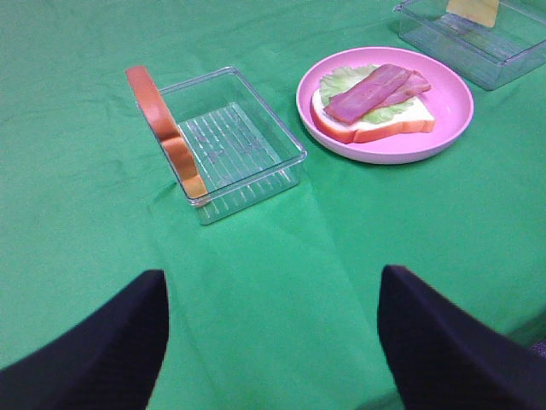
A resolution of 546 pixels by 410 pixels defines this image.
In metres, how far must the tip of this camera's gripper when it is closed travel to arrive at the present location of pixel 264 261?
0.292

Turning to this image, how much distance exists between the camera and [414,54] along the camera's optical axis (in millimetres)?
571

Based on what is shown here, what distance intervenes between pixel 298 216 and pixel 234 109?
0.197m

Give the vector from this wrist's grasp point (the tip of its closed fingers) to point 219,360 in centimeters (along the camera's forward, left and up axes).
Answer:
(23.0, 4.3, -11.2)

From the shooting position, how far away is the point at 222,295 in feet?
1.274

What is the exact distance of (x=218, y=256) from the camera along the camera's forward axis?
16.40 inches

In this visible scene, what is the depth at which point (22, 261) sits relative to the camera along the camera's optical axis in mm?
425

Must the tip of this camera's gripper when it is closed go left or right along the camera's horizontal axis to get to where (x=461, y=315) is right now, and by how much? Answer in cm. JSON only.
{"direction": "right", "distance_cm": 4.1}

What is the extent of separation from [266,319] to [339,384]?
0.079 metres

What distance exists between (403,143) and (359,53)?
0.159m

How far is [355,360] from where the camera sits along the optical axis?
0.346 meters

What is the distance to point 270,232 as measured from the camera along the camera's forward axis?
43.2 centimetres

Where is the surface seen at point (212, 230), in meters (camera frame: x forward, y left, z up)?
(0.438, 0.061, -0.046)

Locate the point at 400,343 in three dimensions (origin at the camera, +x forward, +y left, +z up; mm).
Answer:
(105, -32, -39)

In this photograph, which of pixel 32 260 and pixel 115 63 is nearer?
pixel 32 260

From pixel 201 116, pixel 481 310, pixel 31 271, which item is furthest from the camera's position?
pixel 201 116

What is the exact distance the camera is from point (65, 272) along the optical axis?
0.414m

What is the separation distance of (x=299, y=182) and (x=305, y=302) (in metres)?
0.143

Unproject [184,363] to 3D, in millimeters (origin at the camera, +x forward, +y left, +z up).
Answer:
(351, 72, -147)

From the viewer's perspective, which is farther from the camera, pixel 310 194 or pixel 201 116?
pixel 201 116

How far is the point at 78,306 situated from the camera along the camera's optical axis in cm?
39.0

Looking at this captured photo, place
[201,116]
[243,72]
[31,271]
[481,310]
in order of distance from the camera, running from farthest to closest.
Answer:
[243,72] > [201,116] > [31,271] > [481,310]

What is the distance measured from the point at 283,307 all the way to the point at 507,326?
7.47 inches

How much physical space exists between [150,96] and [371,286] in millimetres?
262

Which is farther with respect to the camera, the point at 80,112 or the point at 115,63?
the point at 115,63

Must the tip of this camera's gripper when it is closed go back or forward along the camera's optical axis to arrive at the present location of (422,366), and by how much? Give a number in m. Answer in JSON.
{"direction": "back", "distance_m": 0.028}

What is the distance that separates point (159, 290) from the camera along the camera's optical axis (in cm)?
11.1
